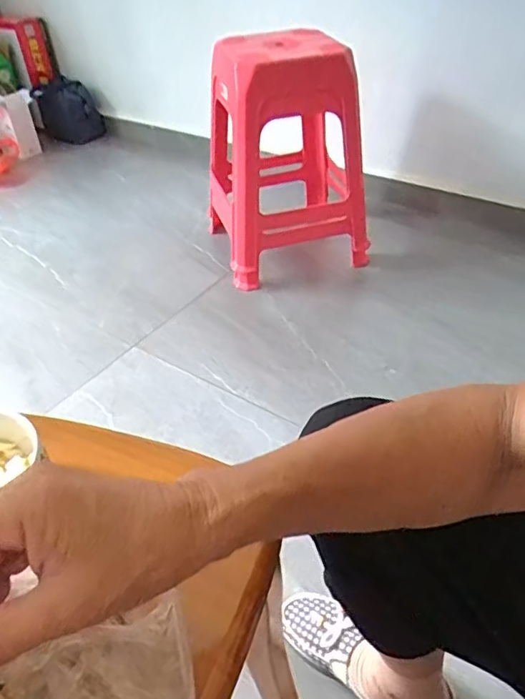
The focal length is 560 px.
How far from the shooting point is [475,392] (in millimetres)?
356

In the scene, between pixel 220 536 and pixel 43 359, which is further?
pixel 43 359

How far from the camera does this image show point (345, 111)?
130.9 cm

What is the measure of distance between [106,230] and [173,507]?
1650mm

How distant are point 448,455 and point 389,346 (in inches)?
35.11

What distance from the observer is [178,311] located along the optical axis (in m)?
1.37

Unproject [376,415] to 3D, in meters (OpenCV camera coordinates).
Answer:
(0.070, 0.041, 0.342)

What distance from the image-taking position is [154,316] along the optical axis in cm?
135.6

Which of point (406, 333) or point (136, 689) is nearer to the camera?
point (136, 689)

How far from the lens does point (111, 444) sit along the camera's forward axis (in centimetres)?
47.6

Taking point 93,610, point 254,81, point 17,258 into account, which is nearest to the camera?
point 93,610

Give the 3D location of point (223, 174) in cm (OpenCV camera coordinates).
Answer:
(-10.6, -47.6, 150.7)

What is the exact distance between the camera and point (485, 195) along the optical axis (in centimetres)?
159.7

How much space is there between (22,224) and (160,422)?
1094 mm

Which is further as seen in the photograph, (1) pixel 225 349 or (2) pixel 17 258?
(2) pixel 17 258

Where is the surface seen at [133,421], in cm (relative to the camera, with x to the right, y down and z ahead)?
(-25.5, 14.2, 109.9)

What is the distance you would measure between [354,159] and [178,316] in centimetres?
56.5

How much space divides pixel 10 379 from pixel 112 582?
1091mm

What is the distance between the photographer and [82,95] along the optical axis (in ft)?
7.67

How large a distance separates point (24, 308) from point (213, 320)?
49.9cm

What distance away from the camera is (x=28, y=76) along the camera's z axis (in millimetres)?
2455

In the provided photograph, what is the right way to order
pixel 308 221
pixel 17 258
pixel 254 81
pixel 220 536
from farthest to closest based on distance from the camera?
pixel 17 258, pixel 308 221, pixel 254 81, pixel 220 536

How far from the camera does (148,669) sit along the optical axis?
0.27 m
